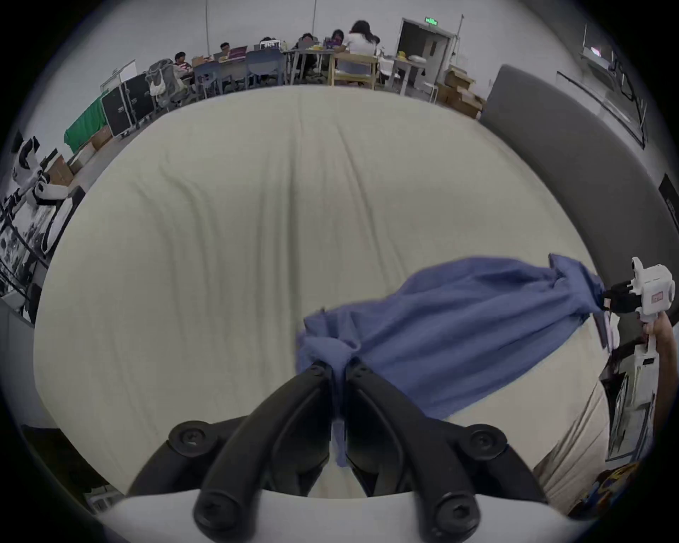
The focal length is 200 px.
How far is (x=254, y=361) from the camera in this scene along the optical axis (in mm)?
175

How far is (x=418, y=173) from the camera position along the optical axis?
13.76 inches

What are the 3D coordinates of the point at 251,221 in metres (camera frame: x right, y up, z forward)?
(-0.121, 0.070, 0.252)

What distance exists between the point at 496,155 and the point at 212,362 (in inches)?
39.17

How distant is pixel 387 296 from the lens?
0.726 feet

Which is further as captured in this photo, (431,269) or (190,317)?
(431,269)

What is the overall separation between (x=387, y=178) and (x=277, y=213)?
20.1cm

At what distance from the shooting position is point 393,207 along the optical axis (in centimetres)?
29.0

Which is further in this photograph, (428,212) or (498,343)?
(428,212)

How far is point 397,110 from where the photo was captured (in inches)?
22.99

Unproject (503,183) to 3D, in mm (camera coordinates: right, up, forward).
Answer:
(468, 256, 413)

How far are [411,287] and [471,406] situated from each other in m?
0.156

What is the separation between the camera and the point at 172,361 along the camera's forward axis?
0.158m

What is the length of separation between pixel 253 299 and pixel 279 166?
0.245 metres

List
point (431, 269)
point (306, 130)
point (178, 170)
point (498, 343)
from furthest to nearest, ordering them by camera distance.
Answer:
point (306, 130)
point (178, 170)
point (431, 269)
point (498, 343)

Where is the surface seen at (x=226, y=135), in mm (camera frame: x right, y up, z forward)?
(-288, 350, 382)

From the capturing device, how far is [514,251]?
0.285 meters

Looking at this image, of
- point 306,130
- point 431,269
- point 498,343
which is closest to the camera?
point 498,343

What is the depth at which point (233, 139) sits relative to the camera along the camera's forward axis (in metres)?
0.370

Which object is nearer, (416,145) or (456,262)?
(456,262)

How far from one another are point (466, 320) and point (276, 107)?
0.756 m

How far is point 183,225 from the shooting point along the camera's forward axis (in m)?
0.241

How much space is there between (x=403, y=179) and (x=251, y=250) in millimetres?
286
